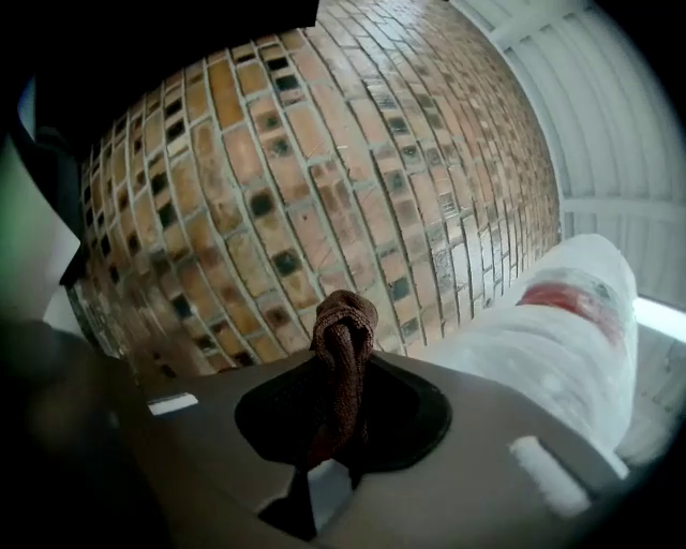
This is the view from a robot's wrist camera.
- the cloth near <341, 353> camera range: 0.08 meters.
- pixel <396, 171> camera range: 0.28 meters.
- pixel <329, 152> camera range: 0.25 meters.
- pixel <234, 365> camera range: 0.28 meters.
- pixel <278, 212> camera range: 0.25 meters.
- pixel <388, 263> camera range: 0.31 meters.
